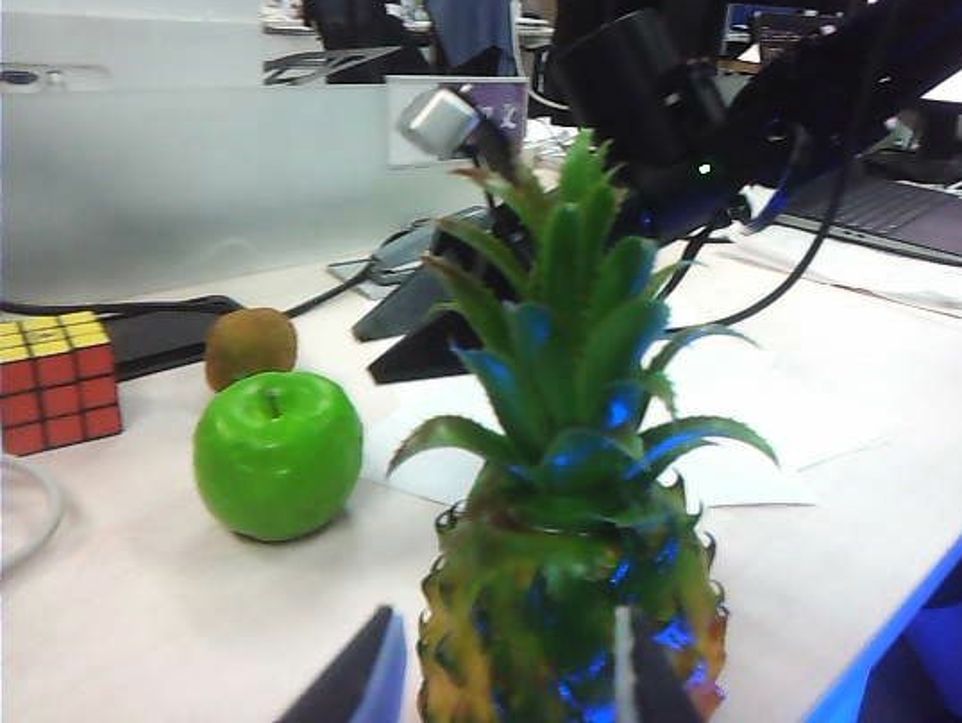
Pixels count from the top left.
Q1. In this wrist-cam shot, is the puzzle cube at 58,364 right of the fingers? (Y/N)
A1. N

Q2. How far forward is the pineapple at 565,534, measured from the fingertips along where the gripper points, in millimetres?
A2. 100 millimetres more.

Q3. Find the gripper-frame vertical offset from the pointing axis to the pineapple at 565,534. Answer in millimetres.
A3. Move 87 millimetres down.

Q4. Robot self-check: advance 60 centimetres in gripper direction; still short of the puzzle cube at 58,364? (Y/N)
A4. N

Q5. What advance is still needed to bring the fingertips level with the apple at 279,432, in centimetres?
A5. That'd be 22.8 centimetres.

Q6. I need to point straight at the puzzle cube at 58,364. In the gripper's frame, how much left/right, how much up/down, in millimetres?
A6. Shift 278 millimetres left and 165 millimetres down.

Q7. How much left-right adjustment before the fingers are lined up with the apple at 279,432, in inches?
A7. From here, 5.2 inches left.

